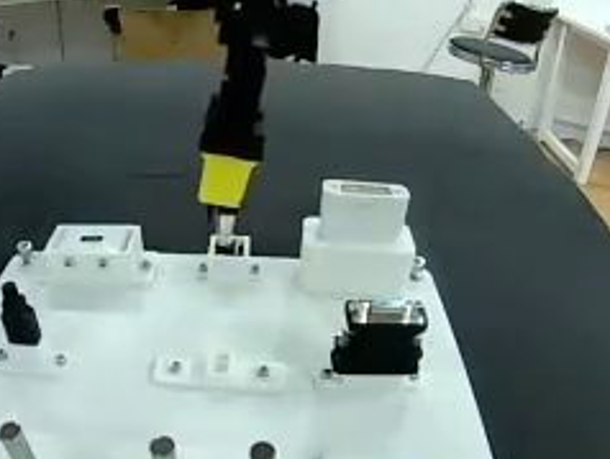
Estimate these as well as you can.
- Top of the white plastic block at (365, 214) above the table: 62 mm
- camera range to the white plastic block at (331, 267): 282 mm
